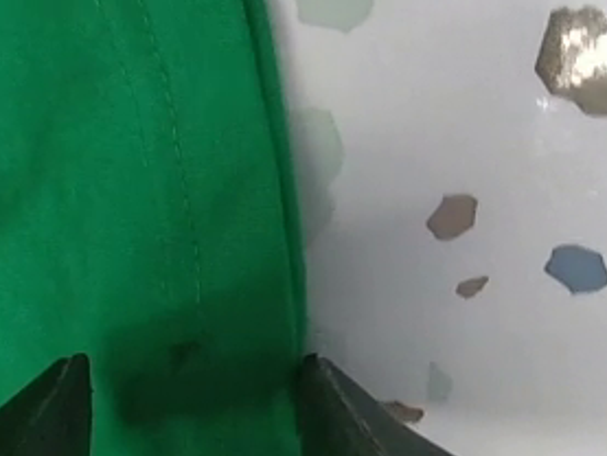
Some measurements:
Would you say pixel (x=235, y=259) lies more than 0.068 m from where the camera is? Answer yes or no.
yes

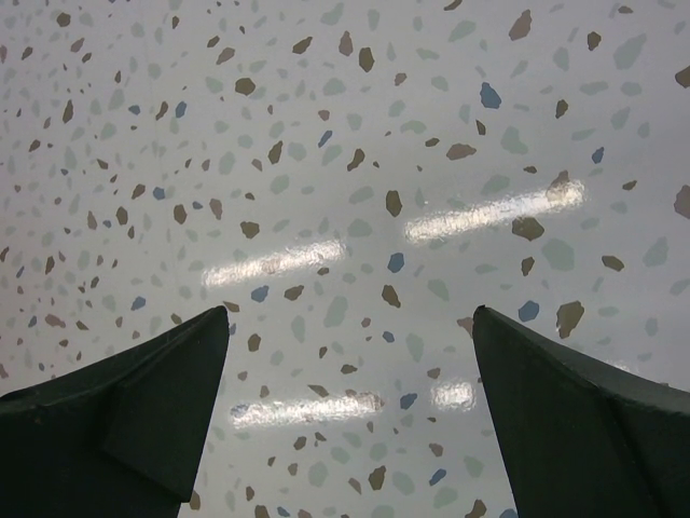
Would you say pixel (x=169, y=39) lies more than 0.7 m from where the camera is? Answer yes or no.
no

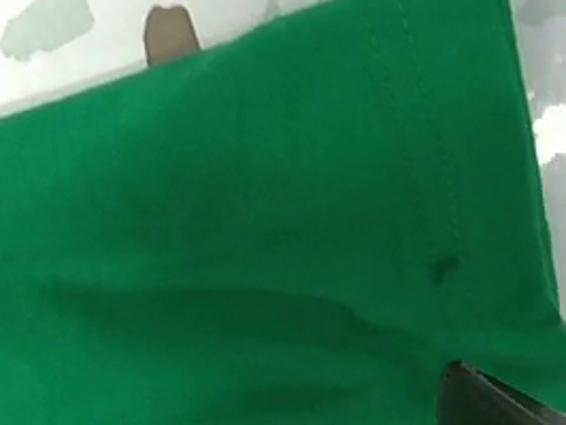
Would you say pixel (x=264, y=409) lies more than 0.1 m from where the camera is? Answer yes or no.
yes

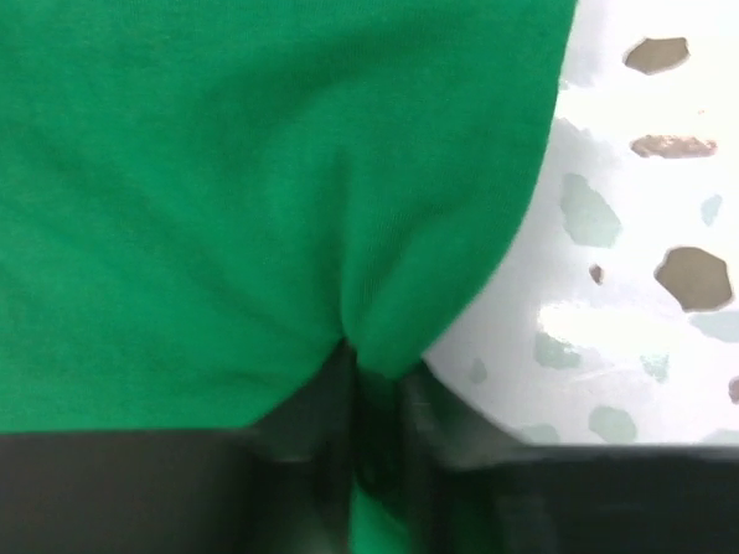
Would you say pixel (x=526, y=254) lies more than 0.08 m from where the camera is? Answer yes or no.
yes

